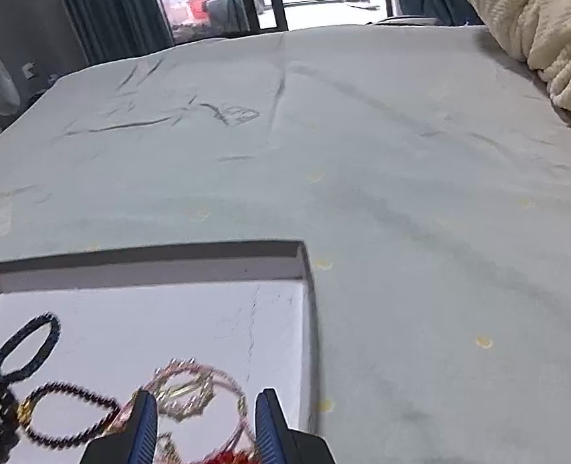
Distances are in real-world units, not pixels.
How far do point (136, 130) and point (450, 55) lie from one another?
597 millimetres

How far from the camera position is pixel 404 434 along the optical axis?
0.196 metres

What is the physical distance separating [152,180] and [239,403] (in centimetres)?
29.8

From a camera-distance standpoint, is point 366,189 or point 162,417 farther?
point 366,189

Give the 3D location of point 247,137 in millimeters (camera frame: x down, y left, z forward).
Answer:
(-116, 44, 494)

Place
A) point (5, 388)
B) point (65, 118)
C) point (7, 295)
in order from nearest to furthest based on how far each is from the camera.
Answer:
point (5, 388) < point (7, 295) < point (65, 118)

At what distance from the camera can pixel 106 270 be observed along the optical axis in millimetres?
301

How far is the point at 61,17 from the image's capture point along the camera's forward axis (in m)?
1.973

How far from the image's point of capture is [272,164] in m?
0.432

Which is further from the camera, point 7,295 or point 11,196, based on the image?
point 11,196

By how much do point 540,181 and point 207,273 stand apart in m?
0.358

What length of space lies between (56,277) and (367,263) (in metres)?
0.252

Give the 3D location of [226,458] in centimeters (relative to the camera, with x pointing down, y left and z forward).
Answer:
(11.6, 2.7, 18.8)

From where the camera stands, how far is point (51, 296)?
1.008ft

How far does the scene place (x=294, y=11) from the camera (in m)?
3.097

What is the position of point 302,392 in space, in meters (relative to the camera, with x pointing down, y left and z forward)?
(0.089, -0.012, 0.219)

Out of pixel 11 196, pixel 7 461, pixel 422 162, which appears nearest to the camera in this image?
pixel 7 461

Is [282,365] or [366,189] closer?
[282,365]

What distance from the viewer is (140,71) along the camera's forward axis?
0.837 m

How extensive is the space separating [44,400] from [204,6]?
8.477ft

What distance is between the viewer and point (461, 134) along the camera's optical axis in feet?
1.486

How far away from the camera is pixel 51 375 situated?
0.241 metres

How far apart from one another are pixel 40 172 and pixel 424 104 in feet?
1.794
